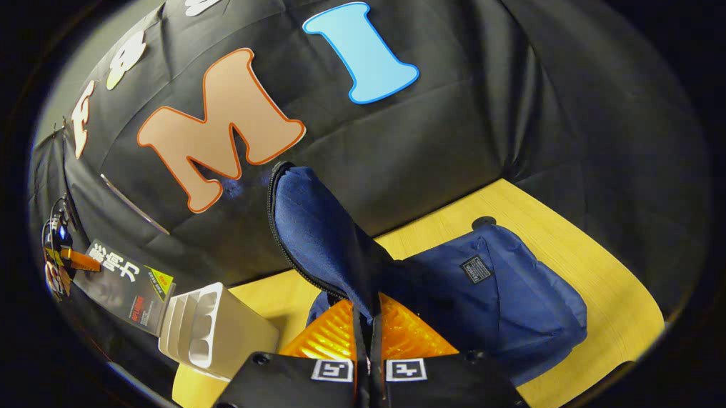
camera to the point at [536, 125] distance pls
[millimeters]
472mm
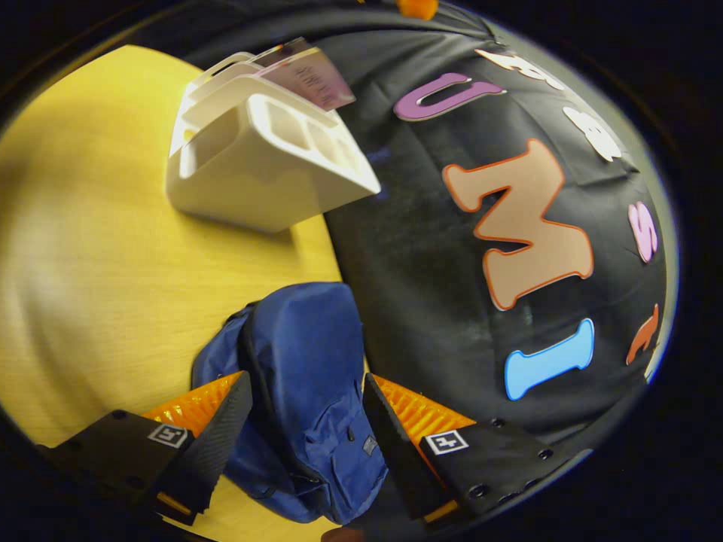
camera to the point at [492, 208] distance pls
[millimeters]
473mm
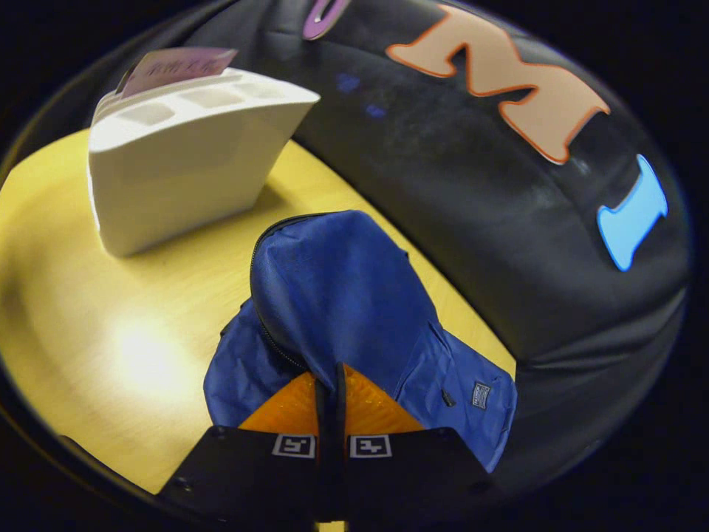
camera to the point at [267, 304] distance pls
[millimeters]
122mm
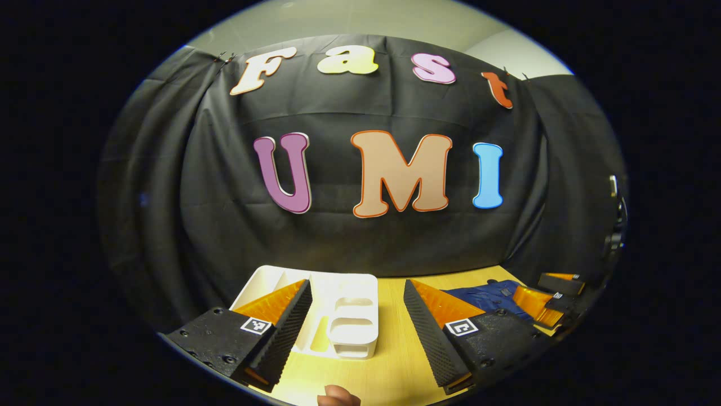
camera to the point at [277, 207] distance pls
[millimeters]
615mm
